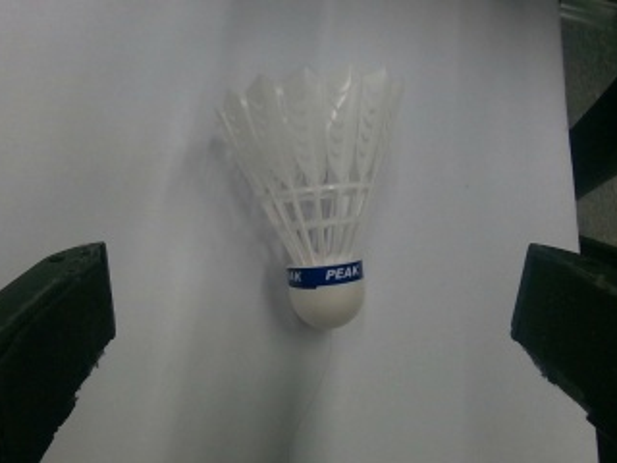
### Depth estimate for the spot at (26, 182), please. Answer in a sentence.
The spot at (26, 182) sits about 14.7 cm away.

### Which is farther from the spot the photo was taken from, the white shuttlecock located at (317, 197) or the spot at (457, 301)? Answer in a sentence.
That would be the spot at (457, 301).

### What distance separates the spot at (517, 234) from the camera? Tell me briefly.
Maybe 18.3 cm.

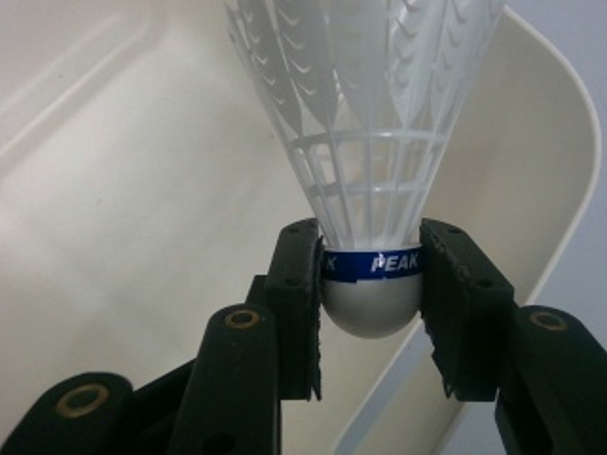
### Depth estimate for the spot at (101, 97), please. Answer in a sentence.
The spot at (101, 97) sits about 25.6 cm away.

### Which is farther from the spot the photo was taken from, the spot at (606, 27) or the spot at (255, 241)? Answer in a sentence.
That would be the spot at (606, 27).

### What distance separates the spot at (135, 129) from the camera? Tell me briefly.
Maybe 25.3 cm.

